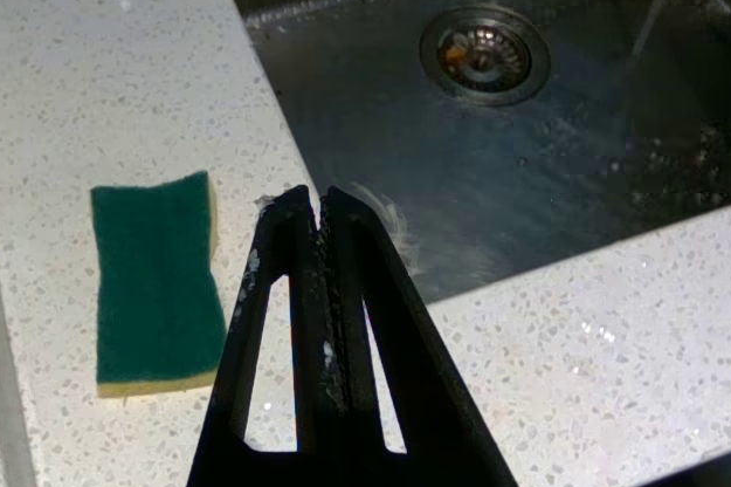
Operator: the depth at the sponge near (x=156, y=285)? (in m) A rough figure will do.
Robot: approximately 0.34 m
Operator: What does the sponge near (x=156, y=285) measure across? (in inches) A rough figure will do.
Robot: approximately 2 in
